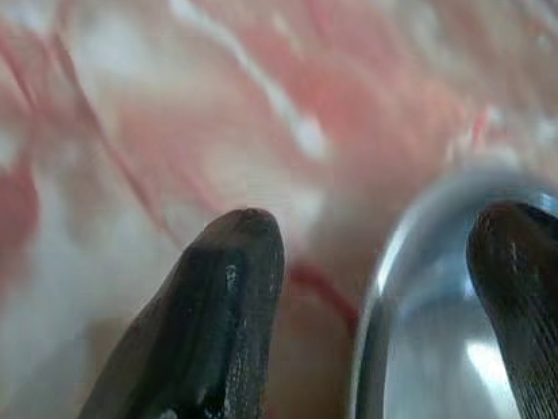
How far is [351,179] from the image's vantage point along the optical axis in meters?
0.18

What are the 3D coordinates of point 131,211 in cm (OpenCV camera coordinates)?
(-3.5, 0.0, 13.4)

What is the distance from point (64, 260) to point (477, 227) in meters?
0.09

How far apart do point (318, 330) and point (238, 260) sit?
6.9 cm

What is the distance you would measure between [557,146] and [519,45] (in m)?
0.08

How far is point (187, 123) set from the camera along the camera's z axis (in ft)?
0.51

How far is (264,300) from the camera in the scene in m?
0.09

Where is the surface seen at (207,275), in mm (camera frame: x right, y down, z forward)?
(-9, 9, 75)

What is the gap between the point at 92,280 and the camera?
0.12 m

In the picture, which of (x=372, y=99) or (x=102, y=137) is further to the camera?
(x=372, y=99)

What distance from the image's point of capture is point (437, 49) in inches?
10.27

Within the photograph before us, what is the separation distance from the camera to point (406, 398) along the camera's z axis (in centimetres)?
14.9

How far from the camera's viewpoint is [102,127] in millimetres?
140

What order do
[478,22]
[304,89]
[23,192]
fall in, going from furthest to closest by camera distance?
1. [478,22]
2. [304,89]
3. [23,192]

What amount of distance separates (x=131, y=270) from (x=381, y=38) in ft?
0.52

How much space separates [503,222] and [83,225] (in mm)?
89

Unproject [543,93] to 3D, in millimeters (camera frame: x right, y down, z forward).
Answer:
(164, -72, 323)

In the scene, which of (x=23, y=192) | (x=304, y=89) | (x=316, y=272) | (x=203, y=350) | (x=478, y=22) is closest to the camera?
(x=203, y=350)

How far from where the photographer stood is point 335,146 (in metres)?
0.18

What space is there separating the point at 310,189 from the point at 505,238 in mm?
88

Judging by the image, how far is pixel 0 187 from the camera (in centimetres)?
12.1

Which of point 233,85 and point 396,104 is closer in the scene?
point 233,85

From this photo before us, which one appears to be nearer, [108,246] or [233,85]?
[108,246]
